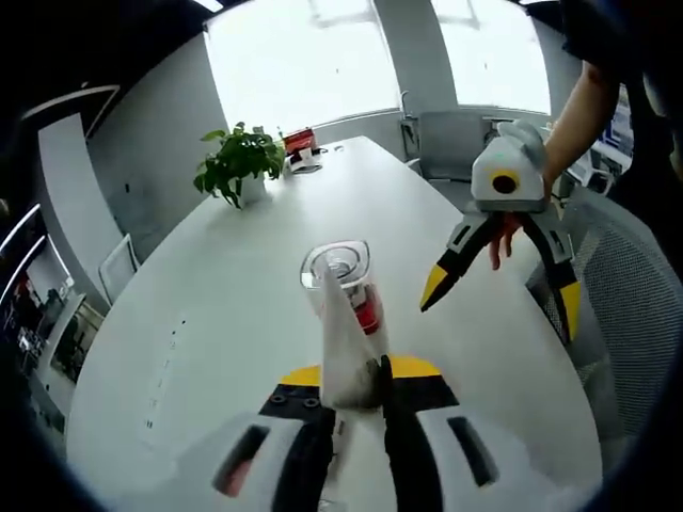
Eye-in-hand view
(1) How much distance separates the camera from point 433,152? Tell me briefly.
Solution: Depth: 52.2 inches.
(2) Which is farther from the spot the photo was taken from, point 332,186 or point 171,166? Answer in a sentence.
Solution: The more distant is point 171,166.
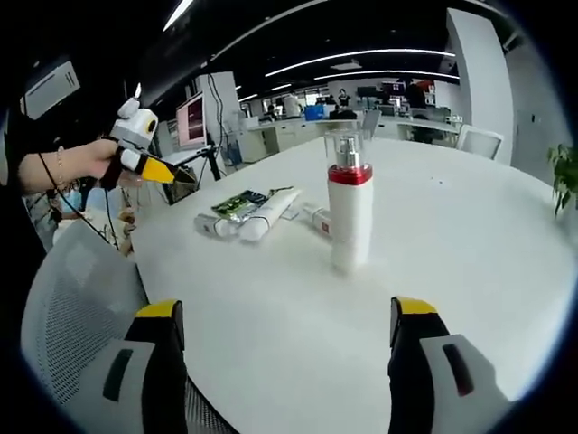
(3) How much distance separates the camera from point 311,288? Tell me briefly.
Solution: Depth: 8.5 inches.
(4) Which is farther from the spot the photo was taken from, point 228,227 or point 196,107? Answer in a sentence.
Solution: The more distant is point 196,107.
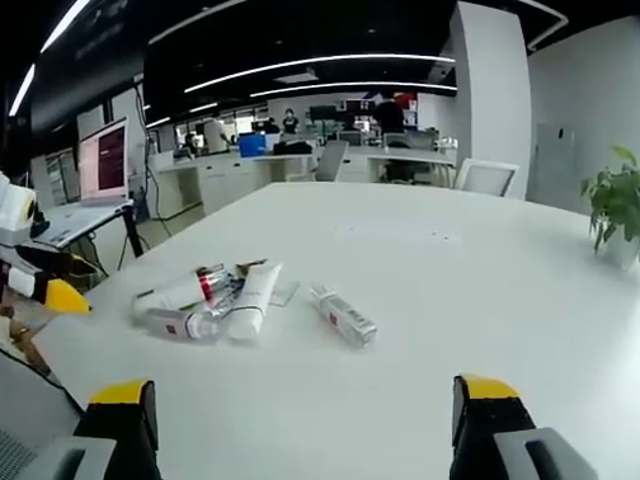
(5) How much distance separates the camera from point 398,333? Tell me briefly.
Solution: Depth: 12.5 inches.
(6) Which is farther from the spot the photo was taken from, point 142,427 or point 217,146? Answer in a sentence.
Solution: The more distant is point 217,146.
